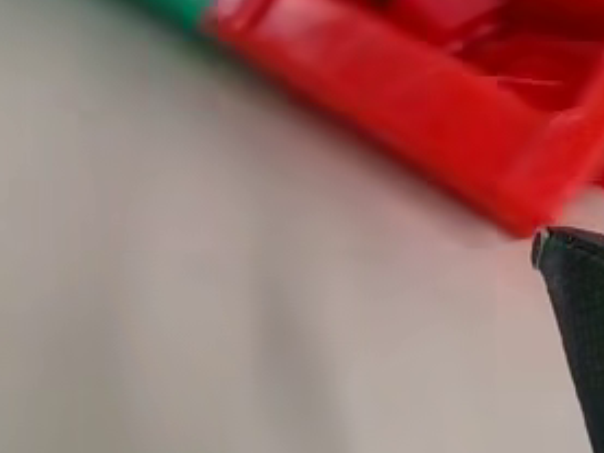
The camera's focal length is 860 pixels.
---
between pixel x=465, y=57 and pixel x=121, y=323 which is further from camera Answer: pixel x=465, y=57
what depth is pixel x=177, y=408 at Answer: 18.7 centimeters
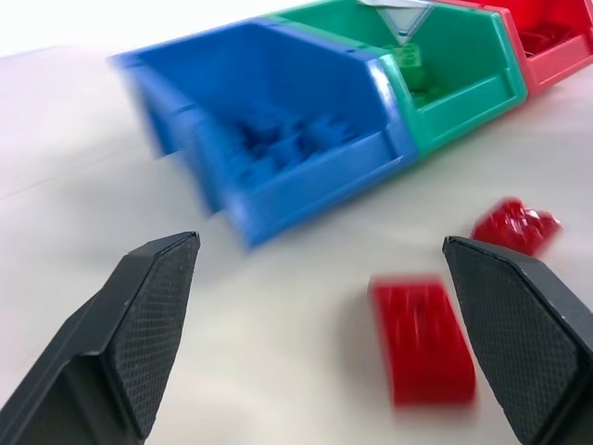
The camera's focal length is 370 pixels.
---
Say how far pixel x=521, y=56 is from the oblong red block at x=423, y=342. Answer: 24.6 centimeters
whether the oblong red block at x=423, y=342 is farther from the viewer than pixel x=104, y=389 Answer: yep
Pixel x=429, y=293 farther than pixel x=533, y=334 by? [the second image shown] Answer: 9.2 centimeters
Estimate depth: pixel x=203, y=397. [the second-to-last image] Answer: 19.0 centimeters
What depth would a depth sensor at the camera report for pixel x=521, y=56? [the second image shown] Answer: 27.1 centimeters
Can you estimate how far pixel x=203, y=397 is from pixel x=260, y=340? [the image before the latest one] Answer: 2.3 centimeters
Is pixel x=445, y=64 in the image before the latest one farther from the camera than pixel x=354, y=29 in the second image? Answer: nope
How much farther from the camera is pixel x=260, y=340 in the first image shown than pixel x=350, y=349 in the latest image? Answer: 5.1 centimeters
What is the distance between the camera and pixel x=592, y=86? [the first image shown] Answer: 22.4 centimeters
